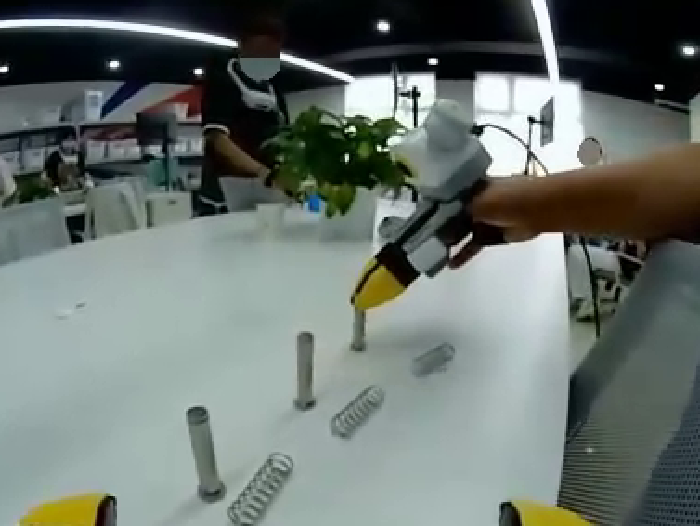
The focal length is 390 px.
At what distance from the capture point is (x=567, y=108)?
4067 millimetres

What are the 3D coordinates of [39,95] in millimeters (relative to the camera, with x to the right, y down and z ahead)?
(-3486, -2141, 3218)

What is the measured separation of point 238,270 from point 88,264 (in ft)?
1.21

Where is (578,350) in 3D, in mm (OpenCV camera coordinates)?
(1456, 494, 2142)

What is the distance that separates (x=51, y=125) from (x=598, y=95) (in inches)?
254.79

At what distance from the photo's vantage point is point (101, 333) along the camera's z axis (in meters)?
0.39

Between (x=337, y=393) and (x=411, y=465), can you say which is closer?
(x=411, y=465)

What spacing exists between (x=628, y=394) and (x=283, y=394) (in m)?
0.29

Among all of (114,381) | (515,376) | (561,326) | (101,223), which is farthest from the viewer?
(101,223)

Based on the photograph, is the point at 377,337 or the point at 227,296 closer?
the point at 377,337

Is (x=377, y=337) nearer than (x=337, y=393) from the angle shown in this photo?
No

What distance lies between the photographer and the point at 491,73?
14.543ft

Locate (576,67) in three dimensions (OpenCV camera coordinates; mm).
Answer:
(2812, -2515, 3862)

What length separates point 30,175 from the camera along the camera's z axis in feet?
10.87

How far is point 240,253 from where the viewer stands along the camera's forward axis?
2.564 ft

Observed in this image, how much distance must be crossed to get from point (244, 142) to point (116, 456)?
1.46 m

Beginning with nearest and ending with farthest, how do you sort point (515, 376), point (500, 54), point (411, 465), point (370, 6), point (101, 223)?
1. point (411, 465)
2. point (515, 376)
3. point (101, 223)
4. point (370, 6)
5. point (500, 54)

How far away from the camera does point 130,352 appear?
347mm

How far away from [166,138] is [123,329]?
3.78m

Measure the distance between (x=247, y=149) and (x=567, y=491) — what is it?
153.6cm

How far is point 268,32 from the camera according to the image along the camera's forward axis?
136.0cm

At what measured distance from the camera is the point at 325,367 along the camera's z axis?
344 millimetres

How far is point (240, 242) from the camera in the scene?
896 millimetres
